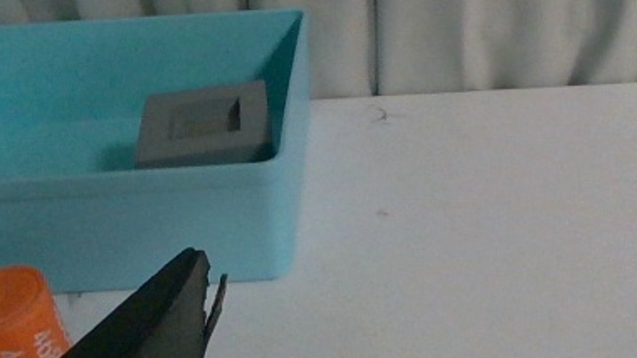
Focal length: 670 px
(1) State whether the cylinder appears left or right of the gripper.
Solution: left
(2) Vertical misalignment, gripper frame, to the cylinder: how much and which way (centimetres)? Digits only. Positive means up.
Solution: -18.9
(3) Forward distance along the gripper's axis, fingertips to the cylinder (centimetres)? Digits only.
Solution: 14.9
